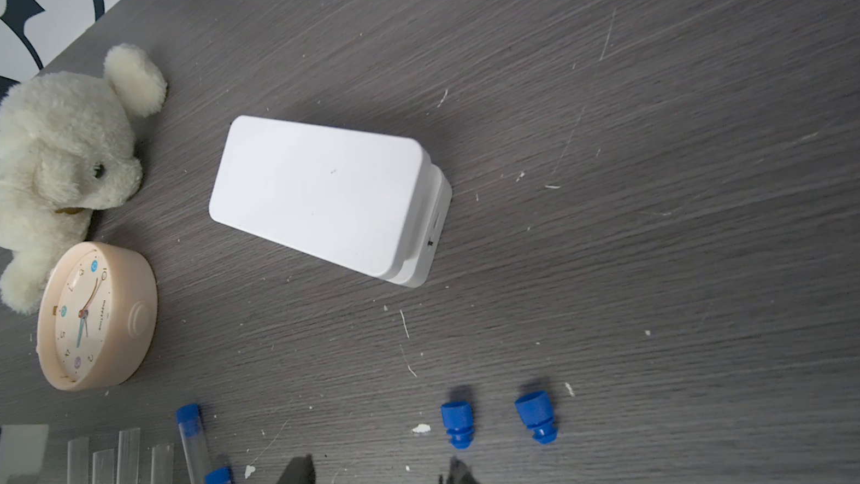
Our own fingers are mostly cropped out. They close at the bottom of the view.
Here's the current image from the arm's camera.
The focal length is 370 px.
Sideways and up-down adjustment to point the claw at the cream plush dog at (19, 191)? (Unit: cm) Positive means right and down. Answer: [-29.4, -0.8]
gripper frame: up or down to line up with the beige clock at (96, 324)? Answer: down
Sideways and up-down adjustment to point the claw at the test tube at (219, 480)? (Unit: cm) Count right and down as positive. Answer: [-12.4, +16.1]
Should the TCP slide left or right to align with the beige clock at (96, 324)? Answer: left
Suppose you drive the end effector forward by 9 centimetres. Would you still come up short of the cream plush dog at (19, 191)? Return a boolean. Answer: true
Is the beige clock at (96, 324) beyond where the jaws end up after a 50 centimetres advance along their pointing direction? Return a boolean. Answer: false
